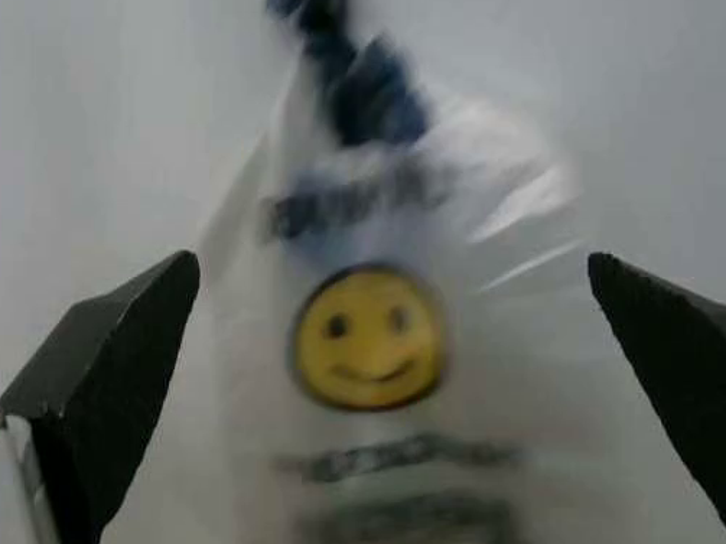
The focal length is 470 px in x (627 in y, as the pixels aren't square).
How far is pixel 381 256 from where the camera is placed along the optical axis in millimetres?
338

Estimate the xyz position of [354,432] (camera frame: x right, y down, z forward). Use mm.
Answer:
(-7, 91, 356)

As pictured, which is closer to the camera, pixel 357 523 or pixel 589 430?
pixel 589 430

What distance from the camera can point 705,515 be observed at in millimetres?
284

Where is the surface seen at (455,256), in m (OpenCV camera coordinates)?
(0.060, -0.008, 0.312)

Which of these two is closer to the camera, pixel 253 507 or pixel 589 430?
pixel 589 430

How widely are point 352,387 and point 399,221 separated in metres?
0.10

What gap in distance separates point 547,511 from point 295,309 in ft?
0.68

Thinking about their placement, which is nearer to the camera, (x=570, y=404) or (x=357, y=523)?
(x=570, y=404)

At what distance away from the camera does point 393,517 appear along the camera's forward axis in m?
0.35

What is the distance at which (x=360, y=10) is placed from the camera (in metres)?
0.33

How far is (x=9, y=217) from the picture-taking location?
0.49 metres

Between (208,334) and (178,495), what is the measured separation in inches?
5.19

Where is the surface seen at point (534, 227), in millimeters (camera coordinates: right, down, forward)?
(103, -20, 287)

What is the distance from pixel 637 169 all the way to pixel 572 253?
0.06 meters

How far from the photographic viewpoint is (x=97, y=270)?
1.477 ft

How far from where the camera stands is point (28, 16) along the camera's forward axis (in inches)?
17.71

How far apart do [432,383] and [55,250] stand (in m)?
0.40

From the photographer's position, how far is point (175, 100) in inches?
15.63

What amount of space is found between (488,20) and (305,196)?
0.506 ft

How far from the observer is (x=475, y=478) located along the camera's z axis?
0.33m
